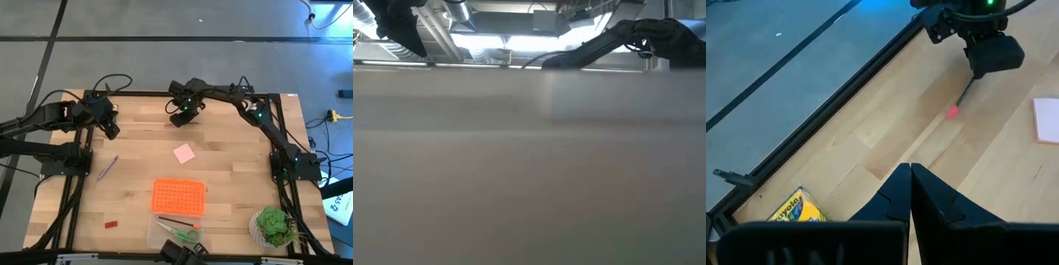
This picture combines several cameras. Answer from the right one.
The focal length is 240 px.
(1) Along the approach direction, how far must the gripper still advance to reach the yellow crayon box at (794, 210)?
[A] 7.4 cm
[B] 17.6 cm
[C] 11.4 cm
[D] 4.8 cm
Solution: [B]
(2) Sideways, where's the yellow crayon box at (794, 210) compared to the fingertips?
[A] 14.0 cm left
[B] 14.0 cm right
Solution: [A]
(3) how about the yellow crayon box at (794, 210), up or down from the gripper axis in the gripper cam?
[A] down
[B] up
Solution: [A]
